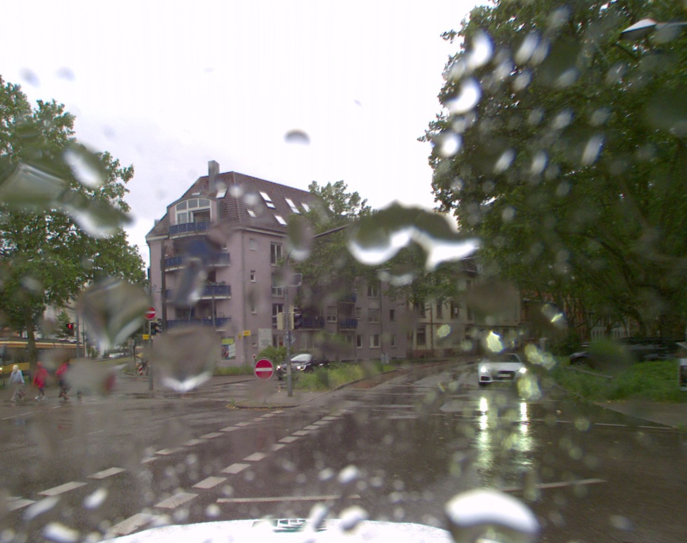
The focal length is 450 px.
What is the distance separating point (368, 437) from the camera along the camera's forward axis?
306 inches

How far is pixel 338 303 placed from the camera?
130 ft

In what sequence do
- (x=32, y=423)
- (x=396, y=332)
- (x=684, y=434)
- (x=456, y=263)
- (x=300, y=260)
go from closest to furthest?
(x=684, y=434), (x=32, y=423), (x=300, y=260), (x=456, y=263), (x=396, y=332)

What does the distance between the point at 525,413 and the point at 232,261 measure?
30.9 m

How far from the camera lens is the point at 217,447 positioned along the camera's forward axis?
1172cm

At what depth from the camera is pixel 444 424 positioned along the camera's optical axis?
9273 mm

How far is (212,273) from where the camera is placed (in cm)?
4026

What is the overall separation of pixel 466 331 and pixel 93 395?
53.6 m

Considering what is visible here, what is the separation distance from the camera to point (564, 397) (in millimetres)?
16814

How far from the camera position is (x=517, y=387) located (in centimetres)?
1776

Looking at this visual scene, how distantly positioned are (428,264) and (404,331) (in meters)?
11.5

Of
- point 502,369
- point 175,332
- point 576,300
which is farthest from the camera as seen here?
point 576,300

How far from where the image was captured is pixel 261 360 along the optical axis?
499 inches

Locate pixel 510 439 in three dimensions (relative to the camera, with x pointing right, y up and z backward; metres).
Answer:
(2.85, -2.85, -7.83)

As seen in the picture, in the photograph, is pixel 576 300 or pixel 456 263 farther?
pixel 576 300

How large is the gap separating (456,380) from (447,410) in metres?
10.0

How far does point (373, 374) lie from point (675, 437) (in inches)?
669

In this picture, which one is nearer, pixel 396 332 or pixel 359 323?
pixel 359 323

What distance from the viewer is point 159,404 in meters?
18.2

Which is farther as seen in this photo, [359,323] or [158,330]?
[359,323]

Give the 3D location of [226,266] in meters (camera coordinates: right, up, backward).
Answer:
(-10.10, 0.49, -38.27)

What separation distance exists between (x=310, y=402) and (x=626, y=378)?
956 centimetres

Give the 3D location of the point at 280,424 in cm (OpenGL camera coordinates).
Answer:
(-178, -427, -1222)
